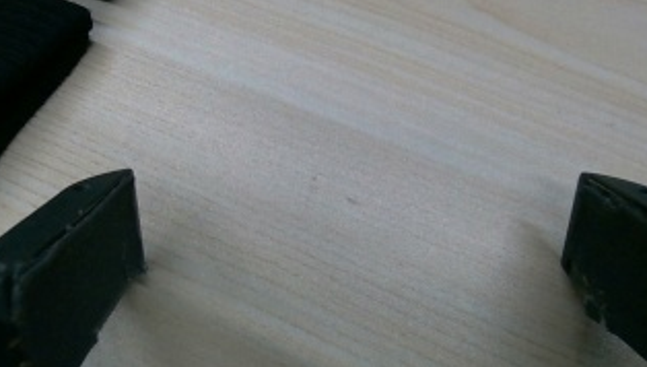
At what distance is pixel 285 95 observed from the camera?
12.1 centimetres

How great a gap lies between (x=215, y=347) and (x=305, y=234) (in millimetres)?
31

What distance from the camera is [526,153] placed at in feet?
0.377

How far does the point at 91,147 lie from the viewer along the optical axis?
0.372 ft

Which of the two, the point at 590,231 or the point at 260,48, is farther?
the point at 260,48

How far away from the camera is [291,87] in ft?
0.400

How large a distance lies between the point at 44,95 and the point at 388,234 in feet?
0.327

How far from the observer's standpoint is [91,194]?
0.234 feet

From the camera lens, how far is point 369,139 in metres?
0.116

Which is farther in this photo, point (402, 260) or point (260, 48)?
point (260, 48)

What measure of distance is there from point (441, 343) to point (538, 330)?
0.069ft

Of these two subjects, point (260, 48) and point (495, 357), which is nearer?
point (495, 357)

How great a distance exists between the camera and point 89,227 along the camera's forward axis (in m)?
0.066

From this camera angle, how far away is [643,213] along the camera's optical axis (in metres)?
0.071

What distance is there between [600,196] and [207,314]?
0.080 metres

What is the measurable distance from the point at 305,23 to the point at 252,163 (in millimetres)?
49

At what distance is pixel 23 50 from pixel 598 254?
14.3 cm

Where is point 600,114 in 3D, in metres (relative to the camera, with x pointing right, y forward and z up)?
(0.074, 0.120, 0.019)

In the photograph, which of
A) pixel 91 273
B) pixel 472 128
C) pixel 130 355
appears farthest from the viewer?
pixel 472 128

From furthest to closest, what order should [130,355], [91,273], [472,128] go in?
[472,128], [130,355], [91,273]

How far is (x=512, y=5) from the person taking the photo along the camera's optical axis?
0.136 metres

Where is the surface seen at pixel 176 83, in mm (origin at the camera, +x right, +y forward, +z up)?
(-41, 122, 28)

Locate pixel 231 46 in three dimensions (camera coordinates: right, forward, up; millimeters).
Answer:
(-27, 127, 40)
